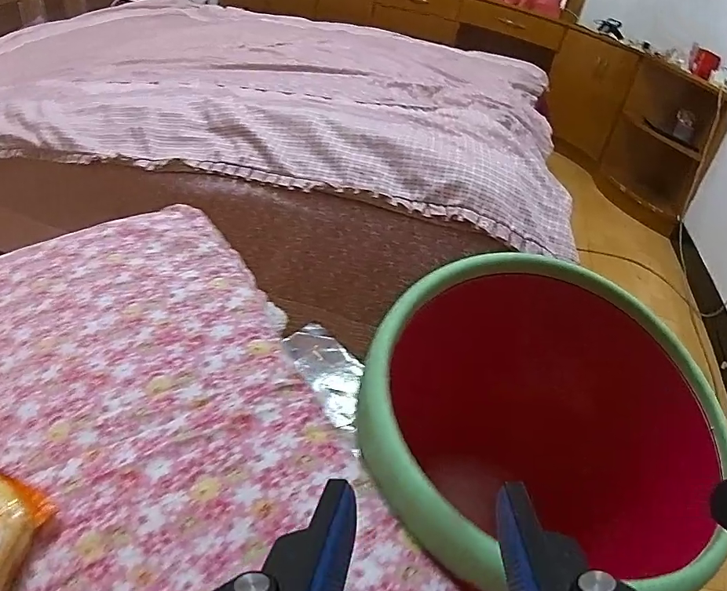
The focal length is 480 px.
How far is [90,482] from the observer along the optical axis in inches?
7.25

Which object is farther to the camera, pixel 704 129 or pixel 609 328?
pixel 704 129

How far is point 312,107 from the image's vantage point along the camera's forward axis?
783 mm

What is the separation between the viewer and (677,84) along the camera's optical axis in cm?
185.6

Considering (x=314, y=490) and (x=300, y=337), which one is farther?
(x=300, y=337)

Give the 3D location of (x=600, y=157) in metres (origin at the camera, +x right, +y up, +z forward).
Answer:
(1.245, 0.796, 2.328)

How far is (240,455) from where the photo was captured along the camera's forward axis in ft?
0.681

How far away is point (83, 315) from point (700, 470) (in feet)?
1.356

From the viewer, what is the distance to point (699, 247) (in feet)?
5.481

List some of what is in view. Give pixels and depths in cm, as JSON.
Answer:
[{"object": "pink cover", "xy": [219, 103], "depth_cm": 78.1}, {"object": "pink flowered cloth", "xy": [140, 401], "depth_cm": 22.5}]

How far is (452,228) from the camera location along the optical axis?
64.3 cm

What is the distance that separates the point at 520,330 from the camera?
349 millimetres

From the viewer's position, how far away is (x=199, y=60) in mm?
1169

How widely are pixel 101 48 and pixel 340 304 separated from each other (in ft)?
4.514

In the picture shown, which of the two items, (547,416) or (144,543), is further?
(547,416)

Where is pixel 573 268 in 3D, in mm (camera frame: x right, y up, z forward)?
(150, 23, 324)

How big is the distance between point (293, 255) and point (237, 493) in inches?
21.46

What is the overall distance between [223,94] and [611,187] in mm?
2034
